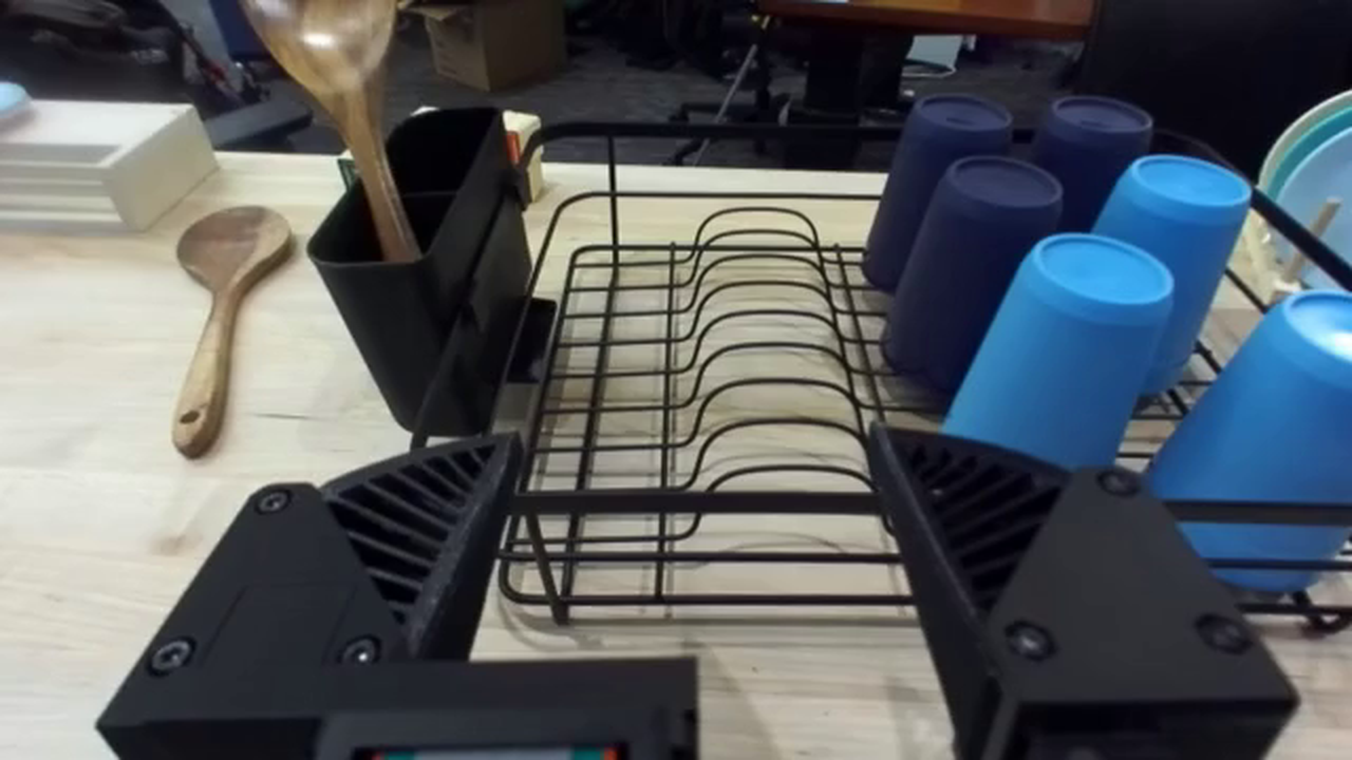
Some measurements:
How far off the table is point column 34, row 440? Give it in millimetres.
0 millimeters.
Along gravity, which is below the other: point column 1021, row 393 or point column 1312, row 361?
Point column 1021, row 393.
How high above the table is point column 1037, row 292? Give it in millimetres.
117 millimeters.
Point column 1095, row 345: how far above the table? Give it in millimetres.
107 millimeters.
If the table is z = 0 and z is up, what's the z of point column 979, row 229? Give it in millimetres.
112 millimeters.
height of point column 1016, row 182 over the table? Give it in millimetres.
124 millimeters.
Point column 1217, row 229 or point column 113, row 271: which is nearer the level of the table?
Point column 113, row 271.
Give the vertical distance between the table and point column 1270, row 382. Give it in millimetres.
104 millimeters.
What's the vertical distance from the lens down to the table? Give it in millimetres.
287 millimeters.
